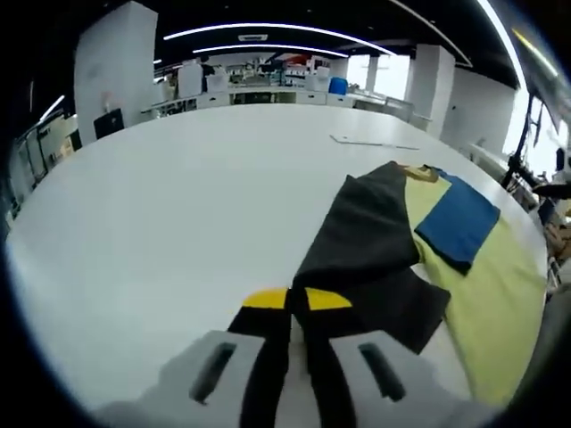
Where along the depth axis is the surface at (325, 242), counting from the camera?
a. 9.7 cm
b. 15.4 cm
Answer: b. 15.4 cm
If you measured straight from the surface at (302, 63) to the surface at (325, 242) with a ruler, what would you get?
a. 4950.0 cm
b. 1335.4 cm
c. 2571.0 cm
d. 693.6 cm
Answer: d. 693.6 cm
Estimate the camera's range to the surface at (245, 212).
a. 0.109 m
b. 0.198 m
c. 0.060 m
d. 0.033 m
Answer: b. 0.198 m
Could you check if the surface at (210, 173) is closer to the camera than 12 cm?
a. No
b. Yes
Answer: a. No
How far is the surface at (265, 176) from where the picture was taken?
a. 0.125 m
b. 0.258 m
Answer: b. 0.258 m
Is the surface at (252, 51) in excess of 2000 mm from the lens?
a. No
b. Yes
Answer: b. Yes
